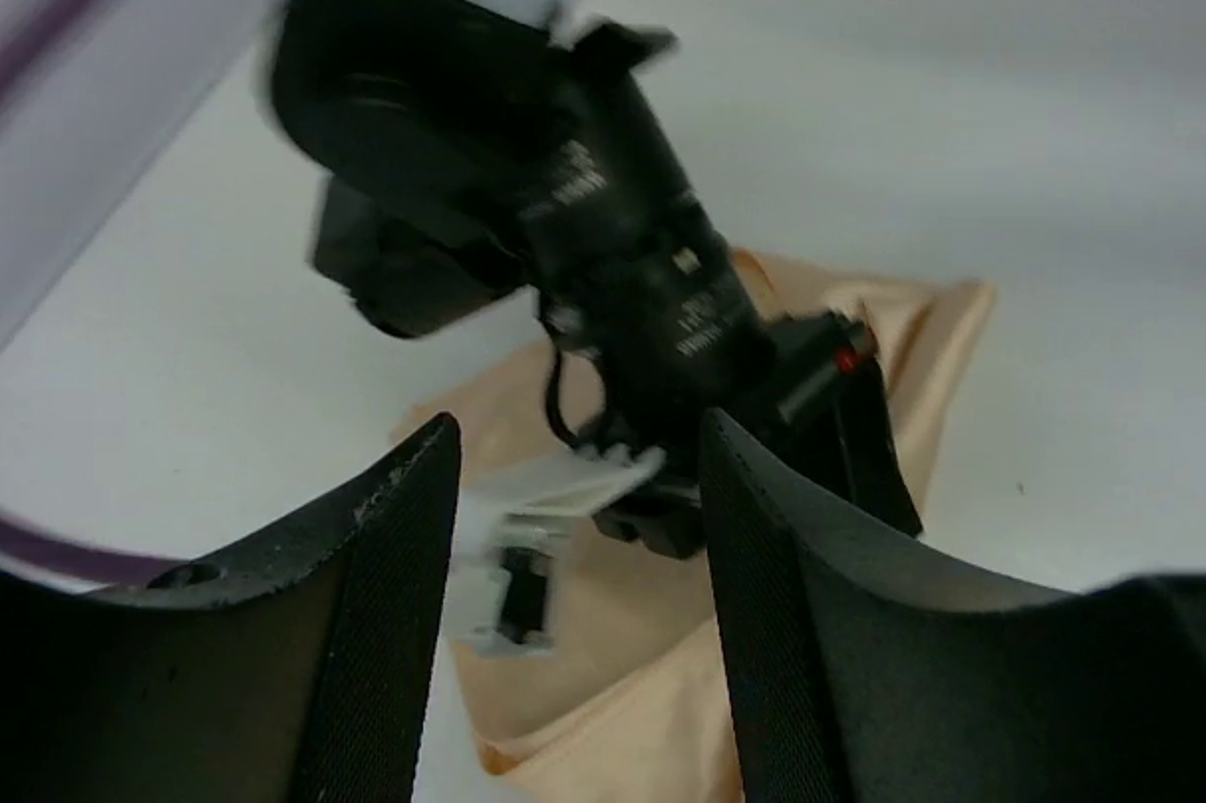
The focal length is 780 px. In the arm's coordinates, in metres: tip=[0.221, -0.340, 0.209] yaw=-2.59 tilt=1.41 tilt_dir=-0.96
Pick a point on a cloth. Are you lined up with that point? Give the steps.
Cloth: at (612, 718)
Going straight down, the gripper lands at: (683, 541)
Error right in the picture ≈ -0.055 m
Error up in the picture ≈ -0.039 m
Picture right, in the arm's axes = (cos(yaw), sin(yaw)) = (cos(-2.59), sin(-2.59)) = (-0.852, -0.524)
Picture up, in the arm's axes = (-sin(yaw), cos(yaw)) = (0.524, -0.852)
Move = error right · picture right + error up · picture up = -0.055 · (-0.852, -0.524) + (-0.039) · (0.524, -0.852) = (0.026, 0.062) m
New position = tip + move = (0.221, -0.340) + (0.026, 0.062) = (0.247, -0.278) m
Distance to move = √(0.026² + 0.062²) = 0.067 m
Lined up (within 0.02 m)? 0.067 ≥ 0.02, so no
